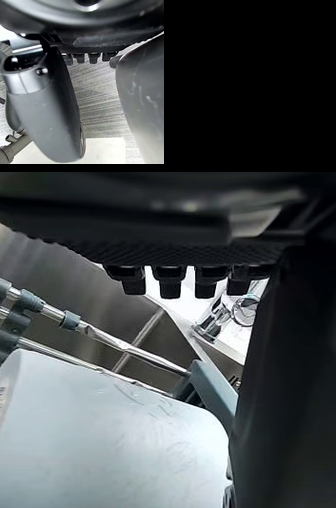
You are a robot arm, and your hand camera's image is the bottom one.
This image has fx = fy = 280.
Going straight from the cup seen at (81, 469) to the point at (17, 488) covers 23mm.
Of the point at (77, 270) and the point at (81, 498), the more distant from the viewpoint is the point at (77, 270).
In this image, the depth of the cup seen at (81, 469) is roughly 118mm.
Judging by eye, the point at (290, 222) is 51mm from the camera.
The estimated depth of the point at (328, 403) from the camera is 49mm.
The distance between the camera and the point at (148, 304) comes out to 441mm.
Going straight from the point at (81, 498) to the point at (328, 403) covers 103mm.
